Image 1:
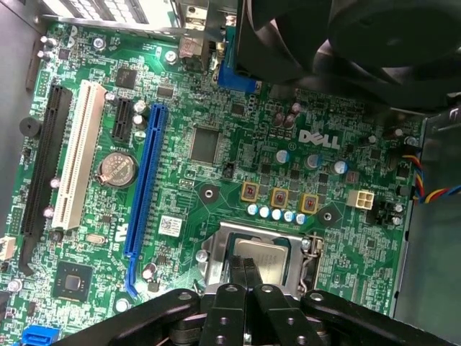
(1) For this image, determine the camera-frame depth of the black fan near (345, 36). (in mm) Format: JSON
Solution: {"answer_mm": 85}
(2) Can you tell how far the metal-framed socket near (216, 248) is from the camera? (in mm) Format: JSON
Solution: {"answer_mm": 174}
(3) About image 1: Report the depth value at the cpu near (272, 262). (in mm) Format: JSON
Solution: {"answer_mm": 174}
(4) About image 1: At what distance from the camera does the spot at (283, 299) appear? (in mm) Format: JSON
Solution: {"answer_mm": 106}
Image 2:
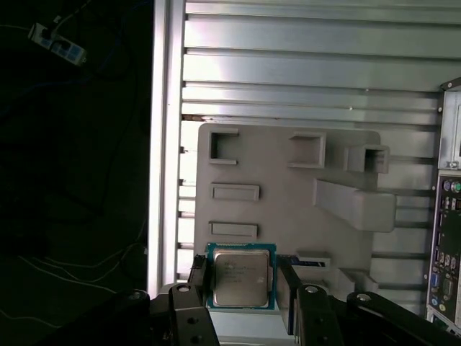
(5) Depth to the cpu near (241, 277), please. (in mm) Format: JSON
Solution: {"answer_mm": 147}
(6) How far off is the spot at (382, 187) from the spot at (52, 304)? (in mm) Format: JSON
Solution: {"answer_mm": 1450}
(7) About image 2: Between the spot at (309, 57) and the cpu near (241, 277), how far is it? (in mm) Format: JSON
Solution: {"answer_mm": 291}
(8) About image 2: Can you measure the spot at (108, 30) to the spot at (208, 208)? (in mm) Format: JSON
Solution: {"answer_mm": 1138}
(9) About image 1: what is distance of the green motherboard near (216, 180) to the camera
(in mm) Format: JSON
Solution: {"answer_mm": 180}
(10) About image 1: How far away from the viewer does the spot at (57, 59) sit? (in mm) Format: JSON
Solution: {"answer_mm": 180}
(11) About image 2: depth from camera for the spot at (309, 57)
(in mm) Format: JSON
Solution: {"answer_mm": 342}
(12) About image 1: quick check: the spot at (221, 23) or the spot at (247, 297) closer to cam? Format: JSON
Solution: {"answer": "spot at (247, 297)"}
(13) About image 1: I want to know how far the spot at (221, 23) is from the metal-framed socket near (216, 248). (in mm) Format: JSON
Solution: {"answer_mm": 125}
